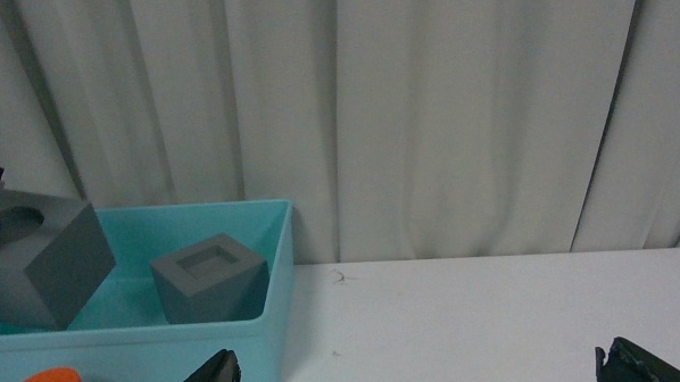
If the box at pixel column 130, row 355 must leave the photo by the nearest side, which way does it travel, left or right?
Left.

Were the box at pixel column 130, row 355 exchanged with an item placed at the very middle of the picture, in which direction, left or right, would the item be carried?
Left.

